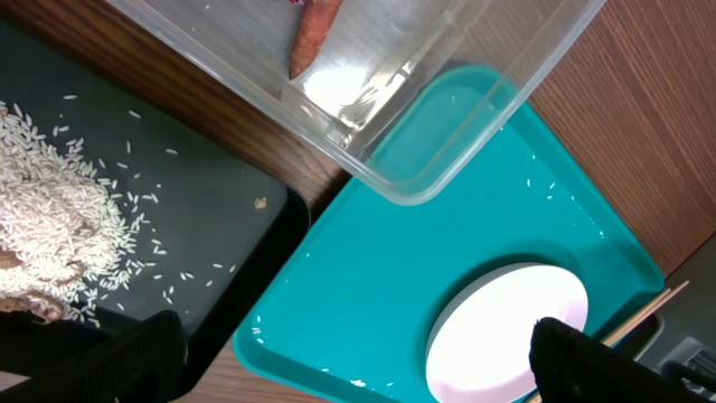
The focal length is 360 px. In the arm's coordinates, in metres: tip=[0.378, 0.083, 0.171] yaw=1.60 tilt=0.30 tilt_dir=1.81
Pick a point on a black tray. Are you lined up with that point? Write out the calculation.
Black tray: pixel (215, 230)
Where the gripper would land: (284, 157)
Offset right in the picture ≈ -0.052 m
Offset up in the picture ≈ -0.048 m
Picture right, in the arm's axes = (cos(yaw), sin(yaw)) = (cos(1.60), sin(1.60)) = (-0.029, 1.000)
Picture up, in the arm's axes = (-sin(yaw), cos(yaw)) = (-1.000, -0.029)
Move = offset right * picture right + offset up * picture up = -0.052 * (-0.029, 1.000) + (-0.048) * (-1.000, -0.029) = (0.050, -0.051) m
Target = tip + move = (0.378, 0.083) + (0.050, -0.051) = (0.428, 0.032) m
Length of the move = sqrt(0.050^2 + (-0.051)^2) = 0.071 m
Lined up (within 0.02 m)? 0.071 >= 0.02, so no
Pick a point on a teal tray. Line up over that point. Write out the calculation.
Teal tray: pixel (333, 329)
Where the gripper would land: (284, 157)
Offset right in the picture ≈ 0.031 m
Offset up in the picture ≈ -0.160 m
Picture right, in the arm's axes = (cos(yaw), sin(yaw)) = (cos(1.60), sin(1.60)) = (-0.029, 1.000)
Picture up, in the arm's axes = (-sin(yaw), cos(yaw)) = (-1.000, -0.029)
Move = offset right * picture right + offset up * picture up = 0.031 * (-0.029, 1.000) + (-0.160) * (-1.000, -0.029) = (0.159, 0.036) m
Target = tip + move = (0.378, 0.083) + (0.159, 0.036) = (0.537, 0.119) m
Length of the move = sqrt(0.159^2 + 0.036^2) = 0.163 m
Already lined up (within 0.02 m)? 0.163 >= 0.02, so no
